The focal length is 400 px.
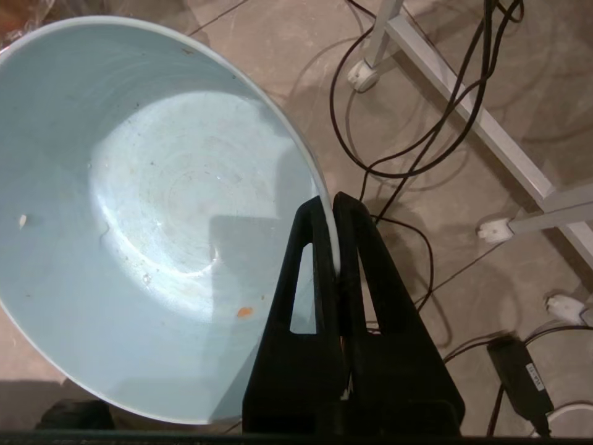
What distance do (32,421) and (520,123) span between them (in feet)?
3.101

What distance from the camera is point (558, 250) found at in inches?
25.64

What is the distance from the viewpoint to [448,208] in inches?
26.02

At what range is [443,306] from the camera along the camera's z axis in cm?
64.1

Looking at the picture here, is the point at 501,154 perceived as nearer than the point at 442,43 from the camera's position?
Yes

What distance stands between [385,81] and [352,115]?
8.6 centimetres

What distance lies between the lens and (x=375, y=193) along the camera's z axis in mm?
672

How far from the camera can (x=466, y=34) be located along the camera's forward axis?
2.316 ft

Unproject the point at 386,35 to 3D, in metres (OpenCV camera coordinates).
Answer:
(0.129, -0.268, 0.570)

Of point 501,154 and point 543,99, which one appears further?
point 543,99

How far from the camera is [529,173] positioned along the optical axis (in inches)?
20.40

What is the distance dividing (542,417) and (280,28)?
765 millimetres

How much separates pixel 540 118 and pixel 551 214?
27.1cm

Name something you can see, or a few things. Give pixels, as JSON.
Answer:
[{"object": "dish", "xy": [105, 211]}]

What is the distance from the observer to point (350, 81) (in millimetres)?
694

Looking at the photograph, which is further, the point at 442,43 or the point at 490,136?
the point at 442,43

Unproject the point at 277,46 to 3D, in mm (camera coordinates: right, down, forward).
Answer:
(-35, -314, 710)

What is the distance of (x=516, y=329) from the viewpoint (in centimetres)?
63.5
